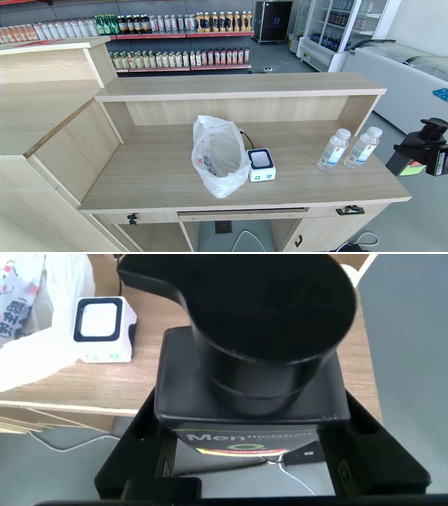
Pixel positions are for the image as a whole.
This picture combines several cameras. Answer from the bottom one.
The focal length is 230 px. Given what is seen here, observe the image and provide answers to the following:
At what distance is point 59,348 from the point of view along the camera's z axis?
40.4 cm

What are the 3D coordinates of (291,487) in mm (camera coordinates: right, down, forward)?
(315, 509, 1062)

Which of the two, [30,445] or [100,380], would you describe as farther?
[30,445]

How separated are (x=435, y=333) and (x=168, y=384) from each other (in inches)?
72.32

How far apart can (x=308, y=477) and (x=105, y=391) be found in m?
1.001

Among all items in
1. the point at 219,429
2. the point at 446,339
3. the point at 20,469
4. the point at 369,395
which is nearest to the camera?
the point at 219,429

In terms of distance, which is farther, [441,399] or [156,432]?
[441,399]

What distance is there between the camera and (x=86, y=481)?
103.4 cm

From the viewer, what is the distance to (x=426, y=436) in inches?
45.70

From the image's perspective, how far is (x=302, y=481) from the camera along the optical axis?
42.18 inches

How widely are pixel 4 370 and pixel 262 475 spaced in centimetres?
100.8

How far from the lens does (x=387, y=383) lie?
1.258m

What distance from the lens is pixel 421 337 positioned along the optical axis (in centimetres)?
134.8

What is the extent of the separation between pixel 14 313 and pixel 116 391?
0.945 ft

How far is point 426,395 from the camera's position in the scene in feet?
4.060

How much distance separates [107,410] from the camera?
432 millimetres

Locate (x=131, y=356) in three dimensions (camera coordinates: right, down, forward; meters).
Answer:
(-0.188, -0.046, 0.468)
